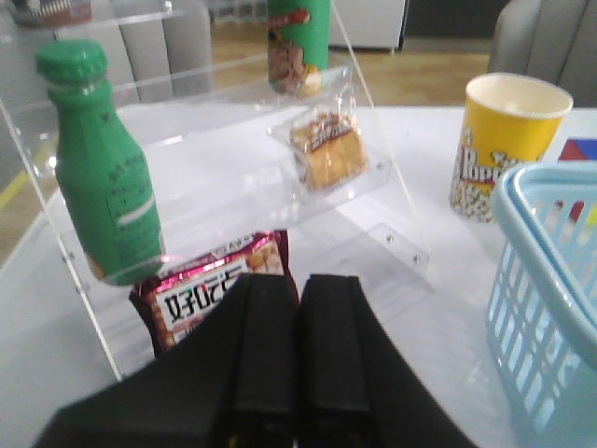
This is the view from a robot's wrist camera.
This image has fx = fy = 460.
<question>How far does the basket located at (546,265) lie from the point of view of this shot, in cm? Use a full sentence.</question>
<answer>In this image, the depth of the basket located at (546,265) is roughly 31.0 centimetres.</answer>
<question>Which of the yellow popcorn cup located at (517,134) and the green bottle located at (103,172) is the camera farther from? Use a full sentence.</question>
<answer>Checking the yellow popcorn cup located at (517,134) against the green bottle located at (103,172), the farther from the camera turns out to be the yellow popcorn cup.</answer>
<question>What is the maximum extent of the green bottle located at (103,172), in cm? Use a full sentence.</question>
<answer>The actual length of the green bottle located at (103,172) is close to 19.2 centimetres.</answer>
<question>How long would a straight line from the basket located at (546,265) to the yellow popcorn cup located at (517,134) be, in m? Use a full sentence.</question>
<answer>The Euclidean distance from the basket located at (546,265) to the yellow popcorn cup located at (517,134) measures 0.264 metres.</answer>
